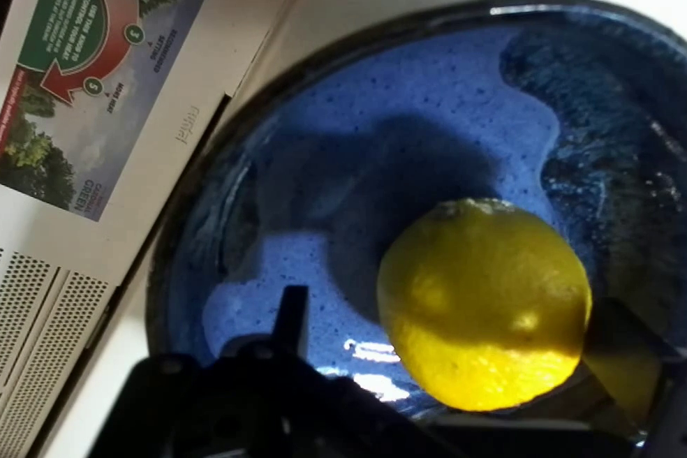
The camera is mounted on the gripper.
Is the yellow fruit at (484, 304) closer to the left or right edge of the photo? Right
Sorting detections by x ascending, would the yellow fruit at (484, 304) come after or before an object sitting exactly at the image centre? After
